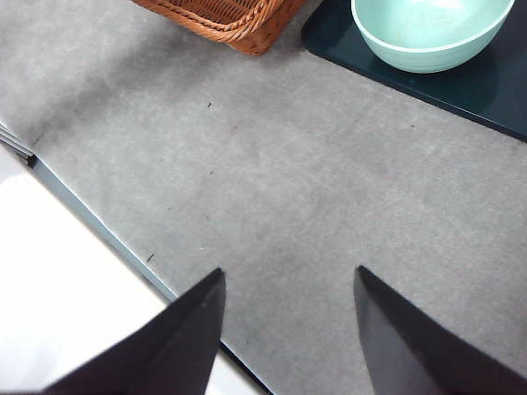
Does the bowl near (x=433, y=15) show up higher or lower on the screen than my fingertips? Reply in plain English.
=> The bowl near (x=433, y=15) is higher in the shot.
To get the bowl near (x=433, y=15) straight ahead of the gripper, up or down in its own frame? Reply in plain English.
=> In the gripper frame, pointing straight at the bowl near (x=433, y=15) requires the gripper to move up.
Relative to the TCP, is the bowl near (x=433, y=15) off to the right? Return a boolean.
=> true
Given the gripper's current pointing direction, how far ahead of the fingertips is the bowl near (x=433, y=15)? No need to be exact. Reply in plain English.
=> Ignoring sideways offset, the bowl near (x=433, y=15) is ahead of the fingertips along the tool axis by 29 cm.
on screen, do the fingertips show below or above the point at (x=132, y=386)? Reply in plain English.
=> In the photo, the fingertips are above the point at (x=132, y=386).
